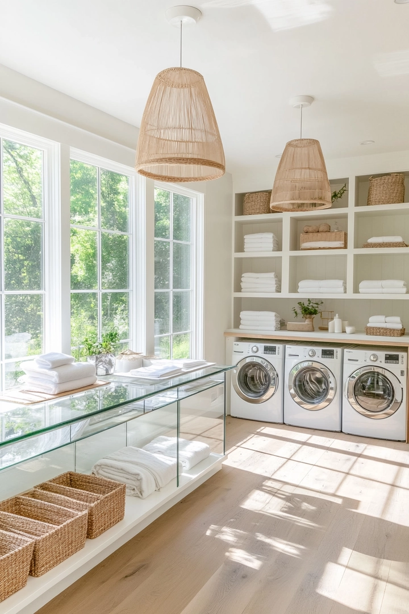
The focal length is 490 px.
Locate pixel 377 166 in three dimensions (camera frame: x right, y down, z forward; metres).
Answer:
(1.59, -1.30, 4.47)

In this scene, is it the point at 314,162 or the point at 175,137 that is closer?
the point at 175,137

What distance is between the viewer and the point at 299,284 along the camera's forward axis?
4.87 m

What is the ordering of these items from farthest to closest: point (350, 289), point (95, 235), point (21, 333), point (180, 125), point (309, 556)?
point (350, 289) > point (95, 235) > point (21, 333) > point (309, 556) > point (180, 125)

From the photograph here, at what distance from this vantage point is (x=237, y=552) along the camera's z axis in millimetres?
2422

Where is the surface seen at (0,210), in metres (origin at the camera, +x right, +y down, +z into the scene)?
(-1.14, -0.54, 2.71)

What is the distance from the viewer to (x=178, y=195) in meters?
4.35

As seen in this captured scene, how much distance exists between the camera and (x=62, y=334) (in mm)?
3055

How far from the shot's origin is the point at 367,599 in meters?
2.07

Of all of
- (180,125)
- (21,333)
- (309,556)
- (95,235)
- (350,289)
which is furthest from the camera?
(350,289)

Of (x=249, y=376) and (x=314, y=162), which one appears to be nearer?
(x=314, y=162)

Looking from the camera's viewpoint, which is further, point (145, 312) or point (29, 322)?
point (145, 312)

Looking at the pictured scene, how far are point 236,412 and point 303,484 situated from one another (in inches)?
69.3

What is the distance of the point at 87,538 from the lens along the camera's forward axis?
2.17 metres

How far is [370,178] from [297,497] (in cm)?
302

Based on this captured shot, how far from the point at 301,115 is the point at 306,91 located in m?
0.39

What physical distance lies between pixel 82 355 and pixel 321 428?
250 centimetres

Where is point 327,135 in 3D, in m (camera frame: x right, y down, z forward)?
(0.98, -1.36, 3.85)

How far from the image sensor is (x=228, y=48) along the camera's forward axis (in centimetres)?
244

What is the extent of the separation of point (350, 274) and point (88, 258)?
99.1 inches

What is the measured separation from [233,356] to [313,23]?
332cm

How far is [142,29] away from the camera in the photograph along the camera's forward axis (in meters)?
2.28

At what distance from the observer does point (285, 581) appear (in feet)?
7.18
